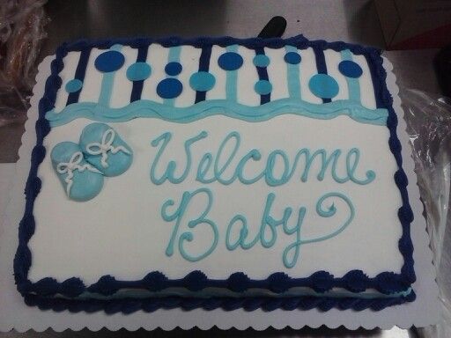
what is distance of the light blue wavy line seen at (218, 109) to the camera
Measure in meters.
approximately 0.634 m
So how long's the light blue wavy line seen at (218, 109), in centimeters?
approximately 33.3 cm
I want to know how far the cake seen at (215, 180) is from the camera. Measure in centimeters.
approximately 60.7 cm
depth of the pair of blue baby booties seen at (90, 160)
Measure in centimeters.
approximately 60.6 cm
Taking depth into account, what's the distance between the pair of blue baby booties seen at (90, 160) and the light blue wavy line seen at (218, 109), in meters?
approximately 0.132 m
